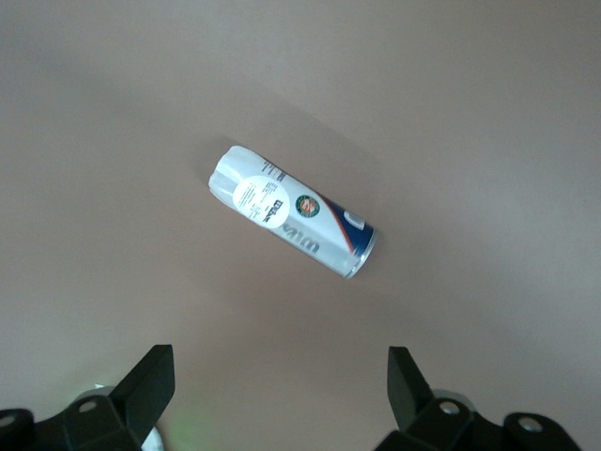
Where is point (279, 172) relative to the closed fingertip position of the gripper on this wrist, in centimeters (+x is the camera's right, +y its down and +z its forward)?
(-2.0, -13.3, 28.8)

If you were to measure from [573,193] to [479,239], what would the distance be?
0.427 feet

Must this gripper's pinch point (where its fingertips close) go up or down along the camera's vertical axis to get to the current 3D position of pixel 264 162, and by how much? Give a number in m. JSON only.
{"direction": "up", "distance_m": 0.146}

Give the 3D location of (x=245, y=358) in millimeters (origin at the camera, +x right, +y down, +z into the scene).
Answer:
(-92, 205, 578)

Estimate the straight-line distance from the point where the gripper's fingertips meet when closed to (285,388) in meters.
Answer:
0.468

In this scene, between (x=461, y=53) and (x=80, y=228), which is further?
(x=80, y=228)

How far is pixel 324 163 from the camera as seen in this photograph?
0.486m

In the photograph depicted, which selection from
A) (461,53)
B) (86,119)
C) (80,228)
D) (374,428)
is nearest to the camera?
(461,53)

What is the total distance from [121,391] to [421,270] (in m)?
0.461

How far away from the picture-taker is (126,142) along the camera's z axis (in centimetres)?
49.5

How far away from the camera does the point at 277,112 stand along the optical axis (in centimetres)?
47.1

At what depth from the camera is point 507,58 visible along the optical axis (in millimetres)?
435

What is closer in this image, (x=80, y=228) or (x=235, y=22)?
(x=235, y=22)

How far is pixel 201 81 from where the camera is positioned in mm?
466

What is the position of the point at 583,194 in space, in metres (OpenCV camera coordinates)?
(0.368, -0.047, 0.473)

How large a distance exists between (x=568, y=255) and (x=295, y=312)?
39.2 centimetres

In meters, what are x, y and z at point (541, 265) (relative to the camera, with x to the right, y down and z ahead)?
(0.332, 0.050, 0.504)

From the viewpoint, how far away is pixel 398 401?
13.5 cm

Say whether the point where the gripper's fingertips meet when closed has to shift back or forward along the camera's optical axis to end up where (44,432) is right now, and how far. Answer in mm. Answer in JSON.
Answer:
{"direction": "back", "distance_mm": 65}

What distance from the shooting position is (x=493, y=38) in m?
0.430

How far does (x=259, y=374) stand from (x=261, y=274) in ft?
0.571

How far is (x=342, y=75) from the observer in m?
0.453

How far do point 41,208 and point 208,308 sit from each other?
28.5cm

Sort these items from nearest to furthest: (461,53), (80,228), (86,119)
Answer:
(461,53), (86,119), (80,228)

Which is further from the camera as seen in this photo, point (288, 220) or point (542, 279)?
point (542, 279)

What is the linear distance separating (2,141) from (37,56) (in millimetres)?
131

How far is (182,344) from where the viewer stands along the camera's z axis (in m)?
0.579
